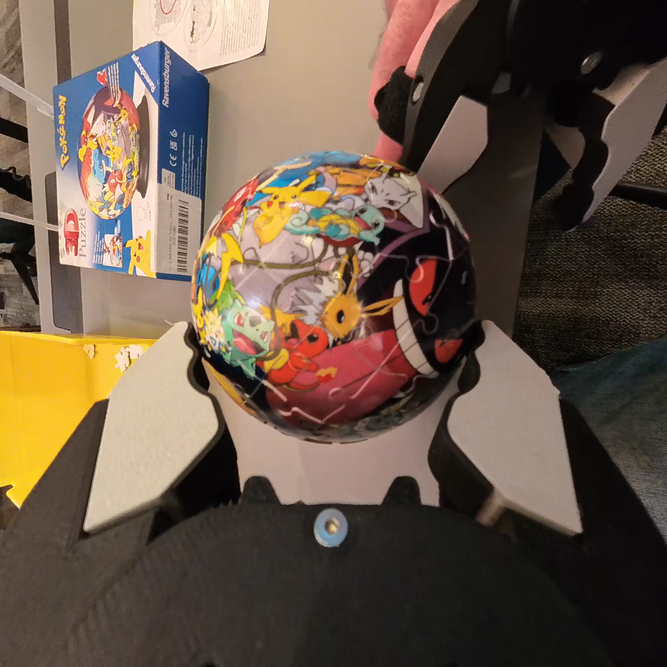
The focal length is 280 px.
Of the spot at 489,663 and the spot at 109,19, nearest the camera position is the spot at 489,663.
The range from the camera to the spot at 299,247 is 78 millimeters.
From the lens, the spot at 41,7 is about 423 millimeters away.
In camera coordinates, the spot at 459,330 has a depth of 92 millimeters.
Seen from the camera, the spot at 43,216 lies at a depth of 484 millimeters.
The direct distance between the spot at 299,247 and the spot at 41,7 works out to 725 millimeters.
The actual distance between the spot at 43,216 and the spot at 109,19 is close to 325 millimeters.
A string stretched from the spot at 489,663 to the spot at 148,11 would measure 517 millimeters.
